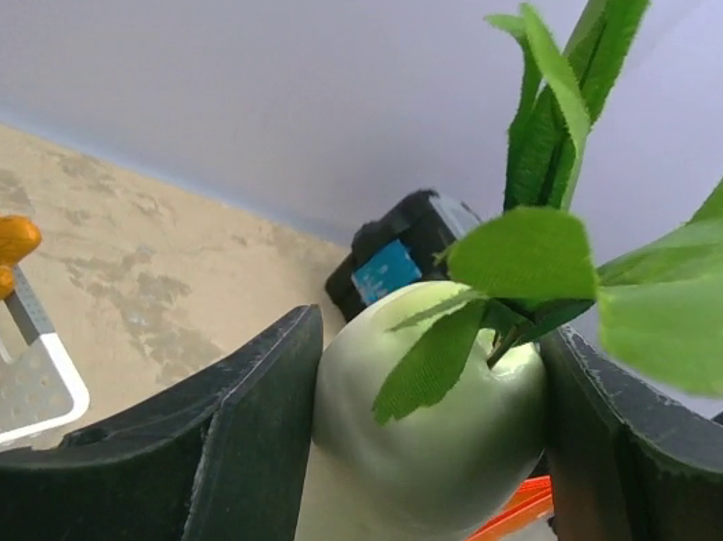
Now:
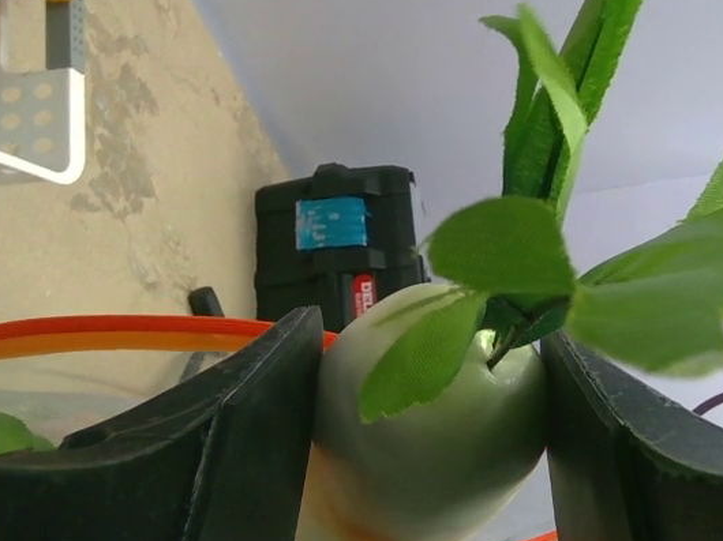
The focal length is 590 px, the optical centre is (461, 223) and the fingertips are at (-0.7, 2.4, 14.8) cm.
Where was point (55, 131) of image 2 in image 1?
[56, 385]
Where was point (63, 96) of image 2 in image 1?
[46, 357]
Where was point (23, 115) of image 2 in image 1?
[33, 386]
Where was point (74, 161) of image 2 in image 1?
[78, 399]
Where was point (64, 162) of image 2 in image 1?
[71, 403]
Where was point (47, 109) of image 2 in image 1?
[43, 373]
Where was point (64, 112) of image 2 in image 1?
[53, 368]
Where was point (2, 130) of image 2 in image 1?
[29, 406]
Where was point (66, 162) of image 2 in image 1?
[72, 403]
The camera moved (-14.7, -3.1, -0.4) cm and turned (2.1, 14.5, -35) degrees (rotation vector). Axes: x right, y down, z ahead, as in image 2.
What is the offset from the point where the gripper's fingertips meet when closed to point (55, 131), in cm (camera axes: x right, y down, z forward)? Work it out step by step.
In image 1: (56, 385)
Lens distortion: small
Corrected for the turn = (56, 385) rotated by (-2.1, -14.5, 35) degrees = (-247, 67)
Disparity in x = -247 - 55 = -302 px
Pixels from centre = -247 - 461 = -708 px
Depth = (focal length * move right - pixels from centre * move ahead) / disparity = (590 * (-14.7) - (-708) * (-0.4)) / (-302) = (-8673 - 283.2) / (-302) = -8956.2 / (-302) = 29.7 cm
Right of the camera ≈ -20.7 cm
Down from the camera ≈ -4.7 cm
From the fingertips = (right, down, depth) - fingertips = (-20.7, -4.7, 29.7) - (-0.7, 2.4, 14.8) = (-20.0, -7.1, 14.9) cm
Between the fingers? no
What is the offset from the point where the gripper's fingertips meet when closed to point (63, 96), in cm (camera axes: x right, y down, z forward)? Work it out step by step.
In image 1: (46, 357)
Lens distortion: small
Corrected for the turn = (46, 357) rotated by (-2.1, -14.5, 35) degrees = (-236, 31)
Disparity in x = -236 - 63 = -299 px
Pixels from centre = -236 - 461 = -697 px
Depth = (focal length * move right - pixels from centre * move ahead) / disparity = (590 * (-14.7) - (-697) * (-0.4)) / (-299) = (-8673 - 278.8) / (-299) = -8951.8 / (-299) = 29.9 cm
Right of the camera ≈ -20.4 cm
Down from the camera ≈ -6.5 cm
From the fingertips = (right, down, depth) - fingertips = (-20.4, -6.5, 29.9) - (-0.7, 2.4, 14.8) = (-19.7, -8.9, 15.1) cm
Between the fingers? no
